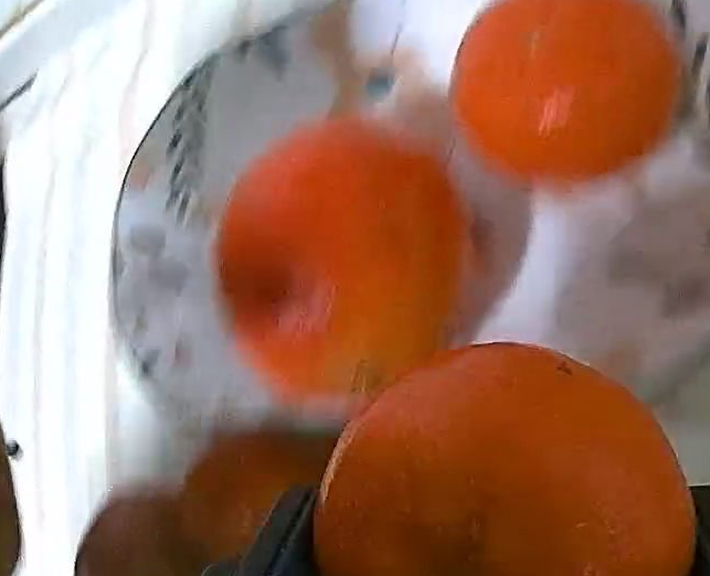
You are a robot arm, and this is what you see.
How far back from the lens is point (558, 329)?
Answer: About 20 cm
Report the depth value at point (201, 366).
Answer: About 27 cm
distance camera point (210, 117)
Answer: About 30 cm
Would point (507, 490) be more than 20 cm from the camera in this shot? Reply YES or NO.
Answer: NO
